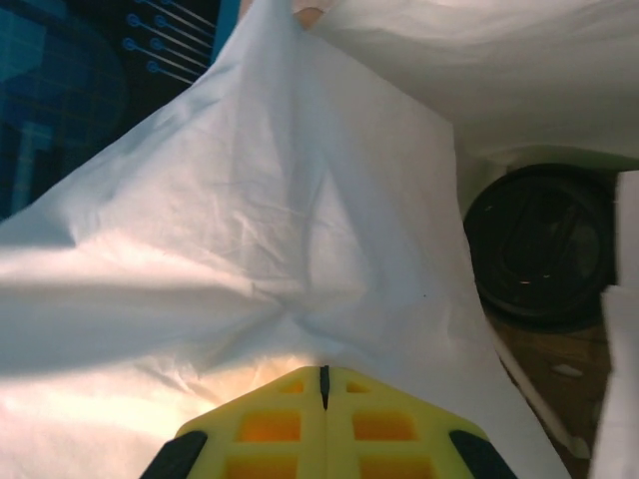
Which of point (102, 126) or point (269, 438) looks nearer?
point (269, 438)

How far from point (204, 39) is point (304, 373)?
0.741 meters

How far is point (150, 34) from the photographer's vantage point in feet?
2.030

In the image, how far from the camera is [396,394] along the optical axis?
2.97 inches

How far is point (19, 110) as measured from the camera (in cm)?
51.5

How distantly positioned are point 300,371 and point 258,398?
1.5 cm

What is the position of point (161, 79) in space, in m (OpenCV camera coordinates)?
(-0.264, -0.271, 0.641)

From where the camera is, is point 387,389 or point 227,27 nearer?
point 387,389

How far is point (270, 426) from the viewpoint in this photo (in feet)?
0.237

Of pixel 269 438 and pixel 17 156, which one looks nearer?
pixel 269 438

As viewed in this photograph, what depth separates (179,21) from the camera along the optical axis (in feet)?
2.126

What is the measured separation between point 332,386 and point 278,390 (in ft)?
0.037

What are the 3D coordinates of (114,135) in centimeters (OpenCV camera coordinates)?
(-32.2, -16.9, 60.4)

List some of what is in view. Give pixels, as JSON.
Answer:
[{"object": "thin white paper sheet", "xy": [280, 230]}, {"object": "round black plastic lid", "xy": [544, 249]}]

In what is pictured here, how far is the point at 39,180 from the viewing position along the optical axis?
1.782 feet

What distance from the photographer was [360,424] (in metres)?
0.071

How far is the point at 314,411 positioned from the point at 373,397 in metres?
0.012

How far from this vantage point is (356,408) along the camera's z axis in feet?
0.233
